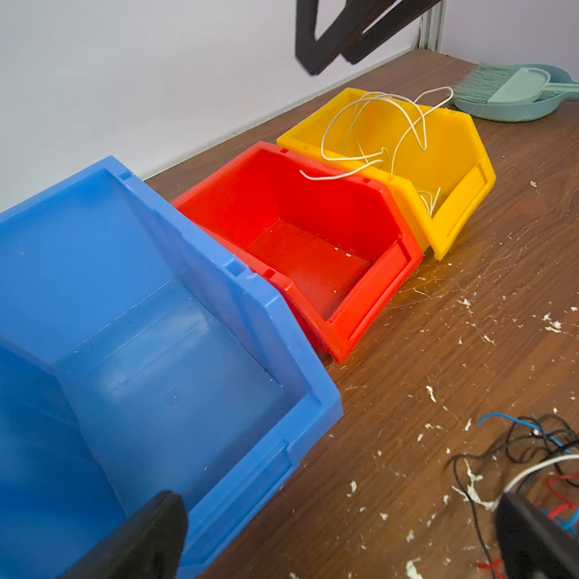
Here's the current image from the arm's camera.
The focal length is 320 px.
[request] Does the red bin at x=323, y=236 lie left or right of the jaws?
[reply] Left
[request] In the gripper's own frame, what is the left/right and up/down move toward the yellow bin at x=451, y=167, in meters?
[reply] Right 0.123 meters and up 0.063 meters
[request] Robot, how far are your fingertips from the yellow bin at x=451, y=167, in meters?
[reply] 0.336 meters
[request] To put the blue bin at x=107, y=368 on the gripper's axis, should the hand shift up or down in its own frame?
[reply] Down
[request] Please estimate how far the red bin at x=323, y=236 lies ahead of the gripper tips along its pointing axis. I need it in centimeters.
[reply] 27.8 centimeters
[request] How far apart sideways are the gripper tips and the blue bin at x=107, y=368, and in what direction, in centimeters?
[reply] Left 19.4 centimeters
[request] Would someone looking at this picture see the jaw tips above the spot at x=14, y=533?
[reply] Yes
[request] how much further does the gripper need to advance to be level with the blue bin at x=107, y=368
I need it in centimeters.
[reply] 16.6 centimeters
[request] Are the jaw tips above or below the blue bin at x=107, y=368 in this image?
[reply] Below
